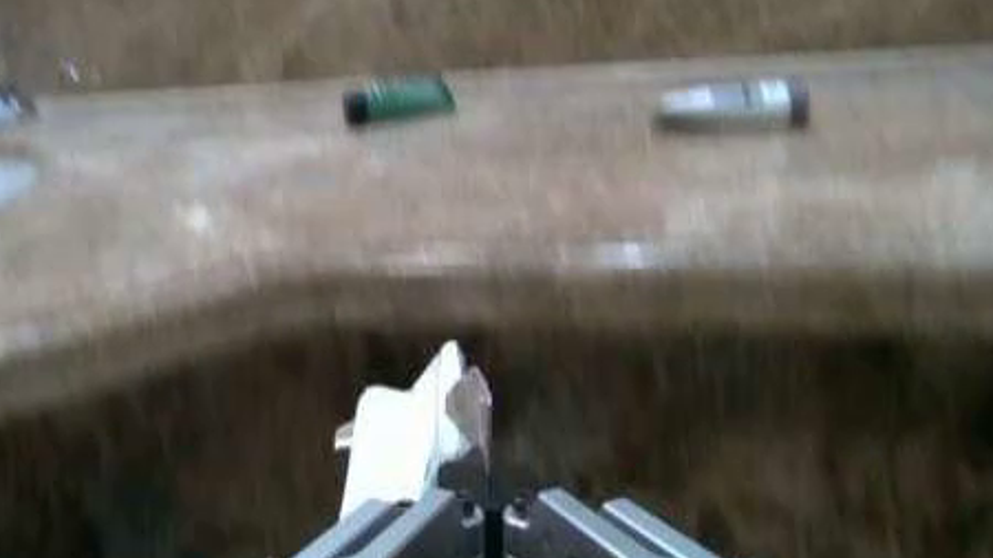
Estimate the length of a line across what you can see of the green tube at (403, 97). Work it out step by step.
True size ≈ 9.7 cm
Edges: (345, 107), (450, 90)
Size in the image = √((450 − 345)² + (107 − 90)²) = 106 px
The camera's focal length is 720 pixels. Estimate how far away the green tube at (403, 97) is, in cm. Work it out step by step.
Distance = focal length × true size / size in the image = 720 × 9.7 / 106 = 65.9 cm
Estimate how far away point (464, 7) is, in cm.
74.3
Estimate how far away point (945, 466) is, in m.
0.41
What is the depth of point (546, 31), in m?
0.73
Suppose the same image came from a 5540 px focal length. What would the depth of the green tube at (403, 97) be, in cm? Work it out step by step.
Distance = focal length × true size / size in the image = 5540 × 9.7 / 106 = 507.0 cm
